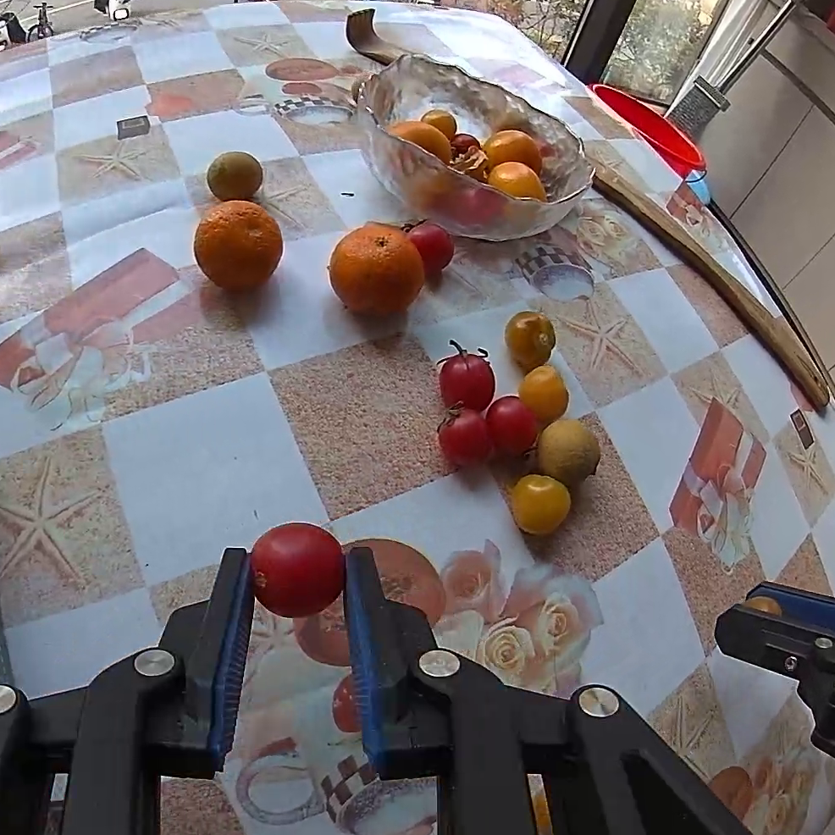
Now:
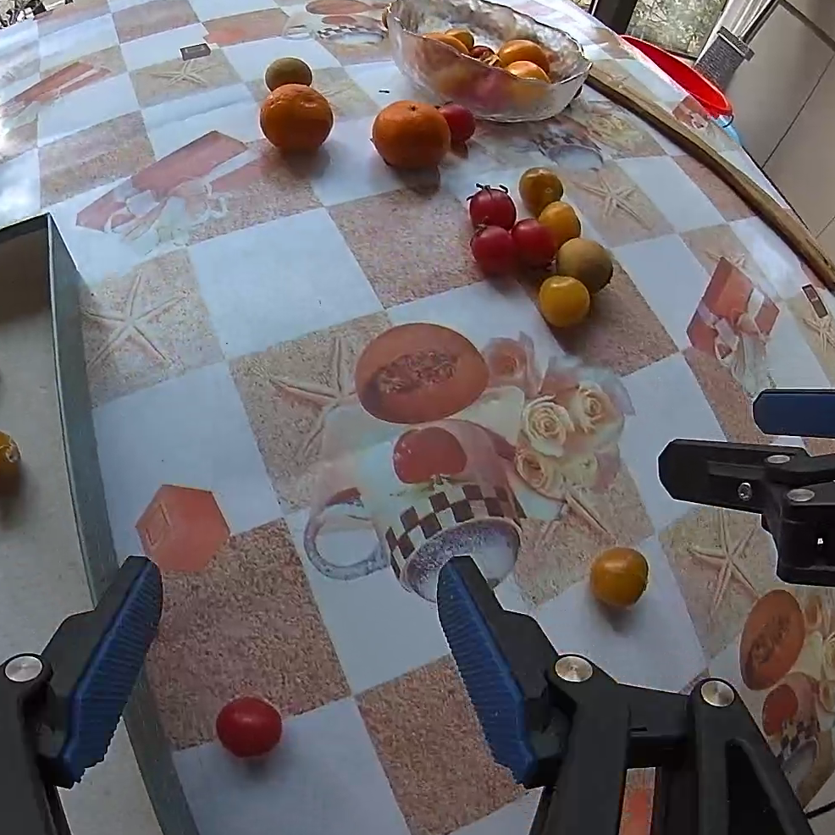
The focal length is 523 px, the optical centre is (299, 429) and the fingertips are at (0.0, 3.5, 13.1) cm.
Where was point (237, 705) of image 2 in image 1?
out of view
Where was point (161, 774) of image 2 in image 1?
out of view
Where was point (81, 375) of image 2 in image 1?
out of view
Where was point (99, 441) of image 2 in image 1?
[14, 668]
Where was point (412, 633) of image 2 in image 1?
out of view
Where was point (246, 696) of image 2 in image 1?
out of view
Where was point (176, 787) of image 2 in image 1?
out of view
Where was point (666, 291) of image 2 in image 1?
[652, 458]
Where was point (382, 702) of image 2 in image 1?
out of view
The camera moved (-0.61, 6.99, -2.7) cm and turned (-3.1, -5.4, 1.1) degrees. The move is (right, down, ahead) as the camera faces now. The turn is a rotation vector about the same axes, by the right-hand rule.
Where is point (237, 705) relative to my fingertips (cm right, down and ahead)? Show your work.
Match in image 1: out of view, so can't triangulate
Depth ≈ 14.0 cm
Right of the camera ≈ -1.8 cm
Down from the camera ≈ 8.2 cm
Offset = (right, down, depth) − fingertips = (-1.8, 8.2, 14.0) − (0.0, 3.5, 13.1) = (-1.8, 4.7, 0.9) cm
Between the fingers? no
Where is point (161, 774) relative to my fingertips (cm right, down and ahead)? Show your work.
Match in image 1: out of view, so can't triangulate
Depth ≈ 12.7 cm
Right of the camera ≈ -4.1 cm
Down from the camera ≈ 10.2 cm
Offset = (right, down, depth) − fingertips = (-4.1, 10.2, 12.7) − (0.0, 3.5, 13.1) = (-4.1, 6.7, -0.4) cm
Between the fingers? no
